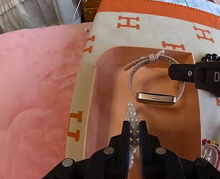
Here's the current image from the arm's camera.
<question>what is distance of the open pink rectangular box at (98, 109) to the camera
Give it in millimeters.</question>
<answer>173 millimeters</answer>
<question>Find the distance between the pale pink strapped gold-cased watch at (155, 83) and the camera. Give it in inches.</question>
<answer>7.6 inches</answer>
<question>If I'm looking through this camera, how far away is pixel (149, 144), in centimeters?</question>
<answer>8.4 centimeters</answer>
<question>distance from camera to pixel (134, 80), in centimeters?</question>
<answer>20.0 centimeters</answer>
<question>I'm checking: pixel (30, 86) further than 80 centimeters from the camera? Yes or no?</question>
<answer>no</answer>
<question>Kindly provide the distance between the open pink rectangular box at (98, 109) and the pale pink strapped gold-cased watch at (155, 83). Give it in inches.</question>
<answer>3.7 inches</answer>
